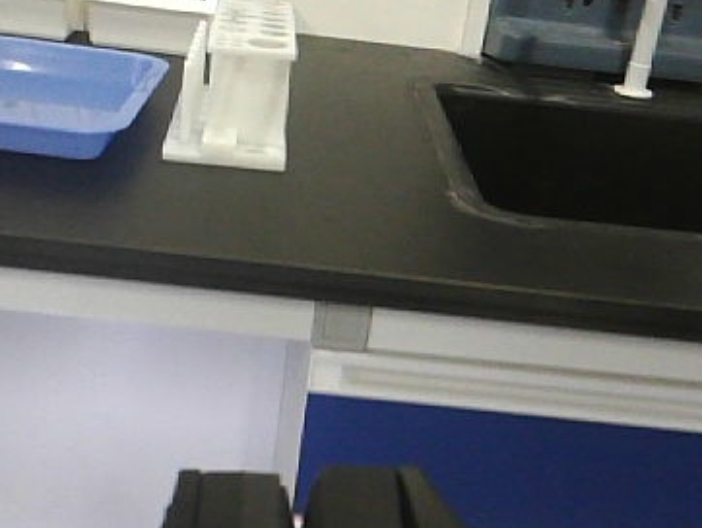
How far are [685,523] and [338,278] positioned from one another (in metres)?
0.334

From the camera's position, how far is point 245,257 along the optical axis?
2.004ft

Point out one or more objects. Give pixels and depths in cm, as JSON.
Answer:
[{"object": "rack", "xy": [233, 82], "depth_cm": 76.4}]

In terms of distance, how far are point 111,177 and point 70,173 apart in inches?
1.18

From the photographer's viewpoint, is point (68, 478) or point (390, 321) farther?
point (68, 478)

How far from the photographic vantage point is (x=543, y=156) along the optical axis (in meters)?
1.138

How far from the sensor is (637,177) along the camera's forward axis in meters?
1.152

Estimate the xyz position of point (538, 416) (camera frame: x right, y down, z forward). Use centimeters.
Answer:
(13.1, 10.8, 68.3)

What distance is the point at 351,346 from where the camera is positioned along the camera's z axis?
65.6 centimetres

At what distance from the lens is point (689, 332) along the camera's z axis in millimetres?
636

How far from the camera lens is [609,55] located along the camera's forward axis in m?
1.195

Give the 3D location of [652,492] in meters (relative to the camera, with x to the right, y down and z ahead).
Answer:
(0.218, 0.167, 0.713)

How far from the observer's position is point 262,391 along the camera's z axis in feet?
3.541

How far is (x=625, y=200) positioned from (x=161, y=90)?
56.6cm

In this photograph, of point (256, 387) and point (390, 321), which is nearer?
point (390, 321)

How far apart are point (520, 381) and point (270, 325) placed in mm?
178

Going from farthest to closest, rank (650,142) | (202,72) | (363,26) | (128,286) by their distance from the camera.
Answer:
(363,26) > (650,142) > (202,72) > (128,286)

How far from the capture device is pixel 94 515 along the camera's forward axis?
113.8 centimetres
